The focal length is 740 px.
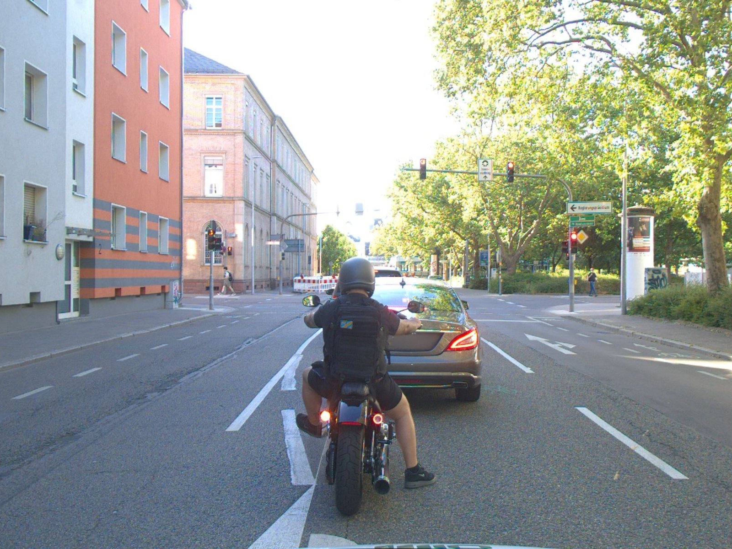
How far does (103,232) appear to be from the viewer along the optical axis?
21236 millimetres

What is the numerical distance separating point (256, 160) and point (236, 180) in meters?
5.74

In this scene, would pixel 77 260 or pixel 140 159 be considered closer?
pixel 77 260

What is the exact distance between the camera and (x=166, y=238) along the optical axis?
29.8 meters

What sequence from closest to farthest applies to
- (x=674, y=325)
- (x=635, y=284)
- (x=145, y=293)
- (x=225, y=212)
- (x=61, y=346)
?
1. (x=61, y=346)
2. (x=674, y=325)
3. (x=145, y=293)
4. (x=635, y=284)
5. (x=225, y=212)

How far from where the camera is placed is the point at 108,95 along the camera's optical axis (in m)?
23.1

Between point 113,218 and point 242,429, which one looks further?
point 113,218

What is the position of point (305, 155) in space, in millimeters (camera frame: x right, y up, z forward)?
(-6484, 12199, 79598)

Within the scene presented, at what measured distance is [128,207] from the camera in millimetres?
24990

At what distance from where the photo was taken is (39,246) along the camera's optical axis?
1851 cm

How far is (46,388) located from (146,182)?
17.5 m

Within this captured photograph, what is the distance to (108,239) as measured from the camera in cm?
2317

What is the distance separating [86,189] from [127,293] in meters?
4.37

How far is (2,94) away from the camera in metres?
16.9

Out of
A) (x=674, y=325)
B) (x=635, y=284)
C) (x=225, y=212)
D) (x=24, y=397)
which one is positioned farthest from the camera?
(x=225, y=212)

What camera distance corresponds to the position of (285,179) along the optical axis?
222 feet

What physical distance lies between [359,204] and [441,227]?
21.7 meters

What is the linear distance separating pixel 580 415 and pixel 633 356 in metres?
6.62

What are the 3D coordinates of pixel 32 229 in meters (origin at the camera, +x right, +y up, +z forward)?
(-8.01, 1.02, 18.08)

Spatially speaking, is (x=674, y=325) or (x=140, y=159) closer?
(x=674, y=325)

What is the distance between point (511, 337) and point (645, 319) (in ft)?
25.9

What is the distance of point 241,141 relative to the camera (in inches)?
1907

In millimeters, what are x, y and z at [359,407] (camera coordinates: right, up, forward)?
(-40, -778, 4535)
